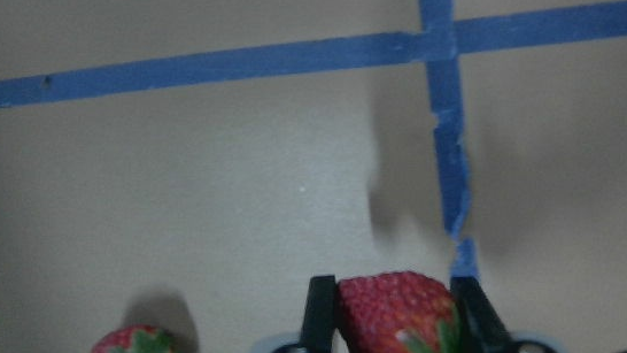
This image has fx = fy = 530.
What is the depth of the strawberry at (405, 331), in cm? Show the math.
True span ≈ 2.9 cm
Edge pixels: (340, 331), (458, 331)
Span in pixels = 458 − 340 = 118 px
Depth = focal length × true span ÷ span in pixels = 530 × 2.9 ÷ 118 = 13.0 cm
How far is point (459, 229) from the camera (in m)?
0.171
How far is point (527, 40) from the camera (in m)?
0.153
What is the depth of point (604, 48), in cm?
15.0
